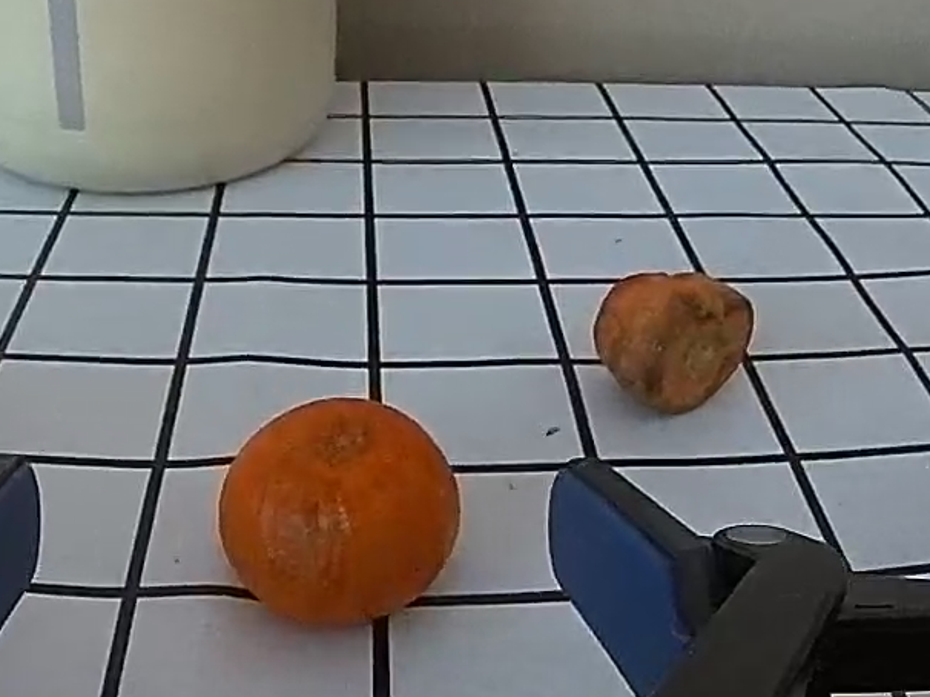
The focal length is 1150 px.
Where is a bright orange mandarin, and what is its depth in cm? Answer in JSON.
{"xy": [339, 510], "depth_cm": 18.7}
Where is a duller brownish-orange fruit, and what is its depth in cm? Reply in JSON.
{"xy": [674, 341], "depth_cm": 24.1}
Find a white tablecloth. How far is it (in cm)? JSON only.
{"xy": [835, 203], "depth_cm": 35.2}
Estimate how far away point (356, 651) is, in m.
0.19
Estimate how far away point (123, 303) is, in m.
0.30
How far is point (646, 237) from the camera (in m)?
0.34
